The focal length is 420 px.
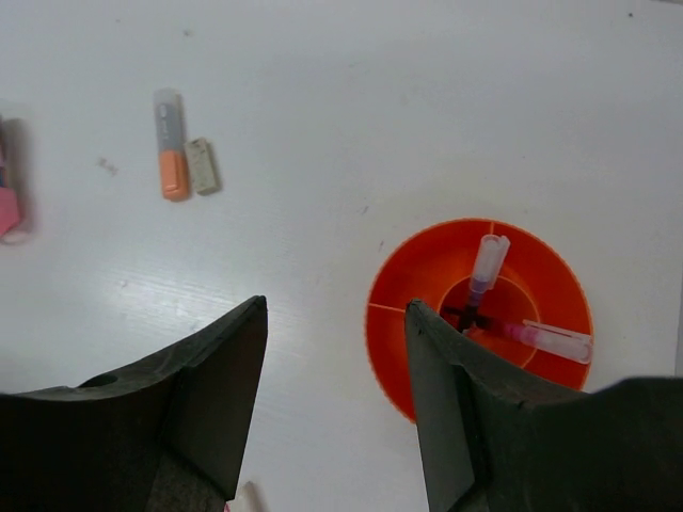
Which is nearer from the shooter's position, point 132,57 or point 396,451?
point 396,451

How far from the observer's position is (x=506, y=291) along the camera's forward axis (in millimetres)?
262

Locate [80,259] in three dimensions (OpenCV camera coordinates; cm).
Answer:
(-25.6, 0.6, 39.3)

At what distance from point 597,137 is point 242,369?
0.42 metres

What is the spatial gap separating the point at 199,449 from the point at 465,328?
0.23 meters

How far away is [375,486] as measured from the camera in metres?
0.34

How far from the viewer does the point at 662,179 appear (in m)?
0.39

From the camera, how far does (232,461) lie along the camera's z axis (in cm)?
10.8

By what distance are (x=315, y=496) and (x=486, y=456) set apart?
0.33 meters

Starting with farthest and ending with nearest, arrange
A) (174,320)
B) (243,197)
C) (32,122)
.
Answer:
(32,122)
(243,197)
(174,320)

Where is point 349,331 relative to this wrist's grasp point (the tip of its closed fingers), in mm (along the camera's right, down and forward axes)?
(5, 49, 219)

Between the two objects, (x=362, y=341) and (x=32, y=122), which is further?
(x=32, y=122)

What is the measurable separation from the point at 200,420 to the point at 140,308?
33.5 centimetres

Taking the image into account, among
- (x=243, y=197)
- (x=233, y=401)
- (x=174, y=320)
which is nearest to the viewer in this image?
(x=233, y=401)

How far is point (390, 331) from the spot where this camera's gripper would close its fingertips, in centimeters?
17.2

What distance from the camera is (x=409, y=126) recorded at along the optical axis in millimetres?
412

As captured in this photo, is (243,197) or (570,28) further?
(570,28)

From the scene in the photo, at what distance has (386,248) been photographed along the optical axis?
0.38m

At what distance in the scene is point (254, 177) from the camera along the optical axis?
40.5 cm

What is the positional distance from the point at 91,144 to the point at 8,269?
143mm

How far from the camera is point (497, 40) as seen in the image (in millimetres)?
430

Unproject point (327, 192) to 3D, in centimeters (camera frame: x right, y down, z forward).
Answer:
(-2.2, -5.7, 39.9)

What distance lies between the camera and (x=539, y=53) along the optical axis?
424 millimetres

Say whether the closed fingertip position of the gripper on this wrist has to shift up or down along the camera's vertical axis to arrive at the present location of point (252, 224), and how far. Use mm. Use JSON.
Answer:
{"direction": "up", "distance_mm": 46}

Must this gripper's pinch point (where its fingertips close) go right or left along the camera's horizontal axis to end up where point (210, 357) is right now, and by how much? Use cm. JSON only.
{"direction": "left", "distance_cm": 2.5}

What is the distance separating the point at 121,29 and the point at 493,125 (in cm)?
41.0

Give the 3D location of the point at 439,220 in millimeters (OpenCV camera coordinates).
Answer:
(82, -30, 389)
